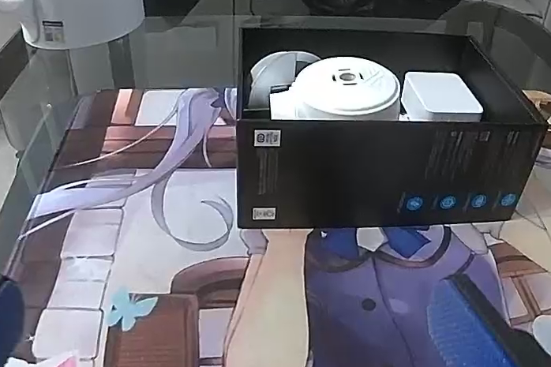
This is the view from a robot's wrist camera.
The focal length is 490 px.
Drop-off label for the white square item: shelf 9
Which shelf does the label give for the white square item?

The label gives shelf 9 for the white square item.

Confirm or deny: the white round gadget @ (345, 90) is wider than 3 centimeters.

Yes.

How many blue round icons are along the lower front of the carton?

Four

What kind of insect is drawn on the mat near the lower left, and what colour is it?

It is a light blue butterfly.

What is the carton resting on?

A mat with an anime-style print

